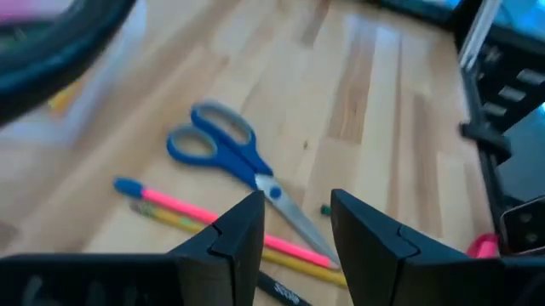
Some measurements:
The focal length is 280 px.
1. If I drag the scissors at column 233, row 156 straight away from the pink highlighter at column 128, row 186, which way does it move in the image, left or right? Return JSON.
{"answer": "right"}
2. Treating the picture as a map oriented with south at the top, which is further south: the yellow pencil at column 142, row 207 or the scissors at column 233, row 156? Return JSON.
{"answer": "the scissors"}
3. Between the claim that the yellow pencil at column 142, row 207 is further left than the scissors at column 233, row 156 and the claim that the scissors at column 233, row 156 is further left than the yellow pencil at column 142, row 207, which is correct, the second claim or the first claim? Return JSON.
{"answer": "the first claim"}
4. Suppose a sheet of paper hides the photo's right half. Would most of the yellow pencil at column 142, row 207 be hidden? Return JSON.
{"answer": "no"}
